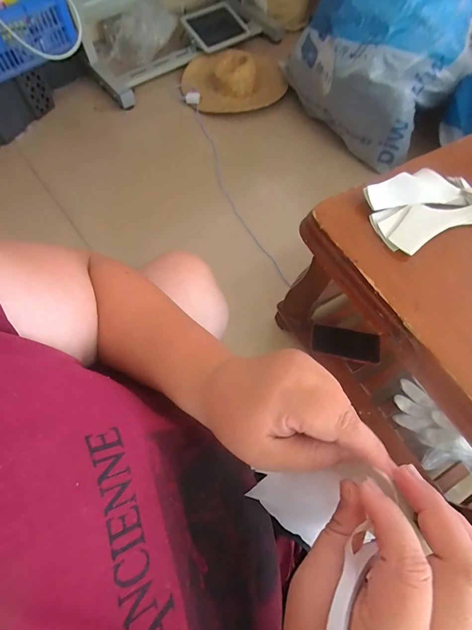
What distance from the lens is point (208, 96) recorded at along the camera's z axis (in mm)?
1288

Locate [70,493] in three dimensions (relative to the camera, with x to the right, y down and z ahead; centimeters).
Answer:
(-8.2, 8.8, 16.0)

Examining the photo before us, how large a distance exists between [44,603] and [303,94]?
1415 mm

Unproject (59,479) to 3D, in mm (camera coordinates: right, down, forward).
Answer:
(-87, 81, 160)

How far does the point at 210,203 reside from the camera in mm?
1082

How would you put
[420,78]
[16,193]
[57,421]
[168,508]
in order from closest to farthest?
[57,421]
[168,508]
[420,78]
[16,193]

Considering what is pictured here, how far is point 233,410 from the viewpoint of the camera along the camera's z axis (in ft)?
0.690

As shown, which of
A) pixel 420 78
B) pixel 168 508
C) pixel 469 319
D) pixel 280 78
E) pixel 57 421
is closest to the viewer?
pixel 57 421

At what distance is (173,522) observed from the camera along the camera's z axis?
19.5cm

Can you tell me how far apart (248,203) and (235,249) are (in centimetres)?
19.0

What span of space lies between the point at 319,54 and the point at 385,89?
10.47 inches

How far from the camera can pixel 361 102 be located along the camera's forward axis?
40.40 inches

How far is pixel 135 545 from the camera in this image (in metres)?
0.173

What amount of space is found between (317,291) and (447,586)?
532 mm

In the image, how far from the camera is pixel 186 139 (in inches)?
50.10

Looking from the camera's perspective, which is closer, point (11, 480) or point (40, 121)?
point (11, 480)

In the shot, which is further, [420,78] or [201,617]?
[420,78]

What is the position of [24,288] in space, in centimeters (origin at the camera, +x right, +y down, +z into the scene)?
(-13.9, -1.7, 21.3)

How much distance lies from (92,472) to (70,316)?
0.115m

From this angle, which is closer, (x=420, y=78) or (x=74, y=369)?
(x=74, y=369)

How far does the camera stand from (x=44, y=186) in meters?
1.167

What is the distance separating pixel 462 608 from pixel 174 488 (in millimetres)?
155

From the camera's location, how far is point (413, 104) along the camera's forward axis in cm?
98.9
